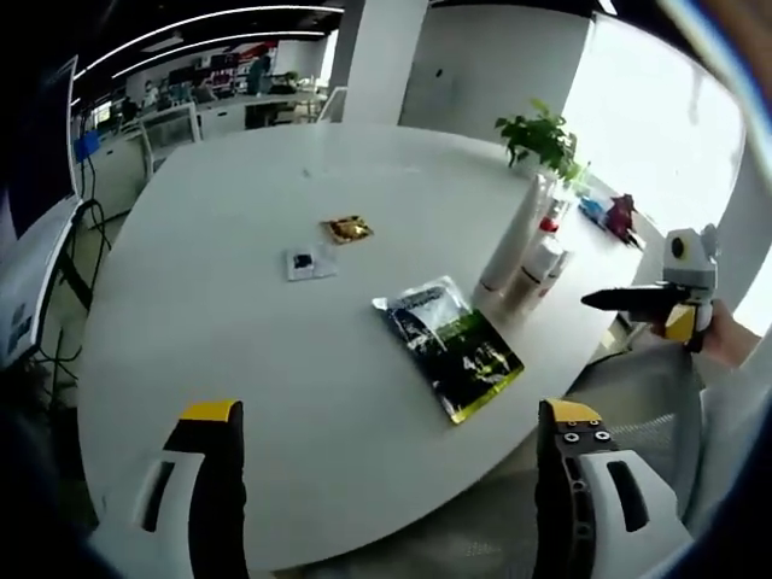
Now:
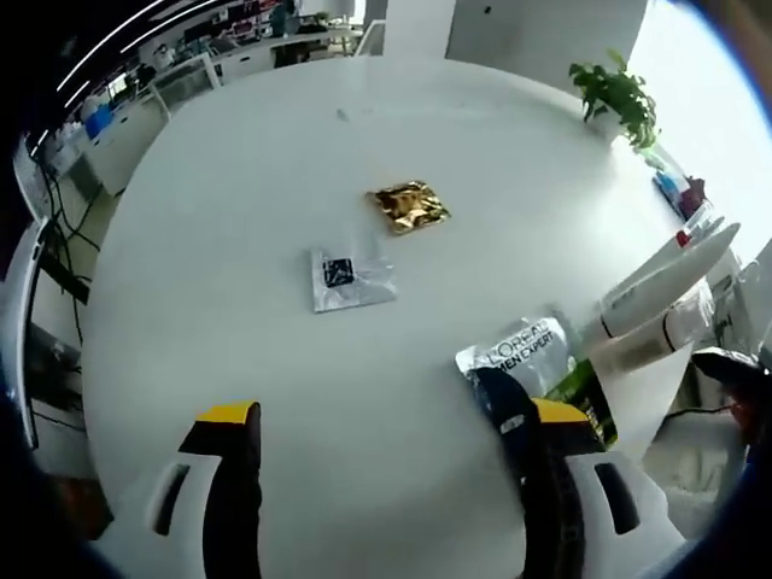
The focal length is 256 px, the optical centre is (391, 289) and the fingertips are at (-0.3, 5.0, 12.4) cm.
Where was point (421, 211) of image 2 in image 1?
[356, 232]
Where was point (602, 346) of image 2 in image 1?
[489, 300]
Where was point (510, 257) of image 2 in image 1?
[416, 254]
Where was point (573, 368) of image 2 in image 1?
[464, 313]
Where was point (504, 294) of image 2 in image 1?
[413, 272]
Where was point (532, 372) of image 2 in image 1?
[428, 312]
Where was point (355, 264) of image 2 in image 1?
[313, 257]
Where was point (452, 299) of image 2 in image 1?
[374, 275]
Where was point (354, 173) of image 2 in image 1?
[313, 210]
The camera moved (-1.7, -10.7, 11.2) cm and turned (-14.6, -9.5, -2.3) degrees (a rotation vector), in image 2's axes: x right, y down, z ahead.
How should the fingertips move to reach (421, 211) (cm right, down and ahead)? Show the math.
In image 1: (356, 232)
Lens distortion: small
Corrected for the turn = (356, 232) rotated by (14.6, 9.5, 2.3) degrees = (401, 158)
Shift in y = 158 - 211 = -53 px
Pixels from centre = 158 - 289 = -131 px
Depth = (focal length * move down - pixels from centre * move ahead) / shift = (256 * (-10.7) - (-131) * 11.2) / (-53) = (-2739.2 - (-1467.2)) / (-53) = -1272 / (-53) = 24.0 cm
Right of the camera: about 2.9 cm
Down from the camera: about -7.6 cm
From the fingertips = (right, down, depth) - fingertips = (2.9, -7.6, 24.0) - (-0.3, 5.0, 12.4) = (3.2, -12.6, 11.6) cm
Between the fingers? no
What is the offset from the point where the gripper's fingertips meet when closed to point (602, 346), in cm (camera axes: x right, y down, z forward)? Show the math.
In image 1: (489, 300)
Lens distortion: too large to triangulate
Depth by eye: about 17.0 cm
Right of the camera: about 19.3 cm
Down from the camera: about 5.3 cm
From the fingertips = (right, down, depth) - fingertips = (19.3, 5.3, 17.0) - (-0.3, 5.0, 12.4) = (19.6, 0.3, 4.6) cm
Between the fingers? no
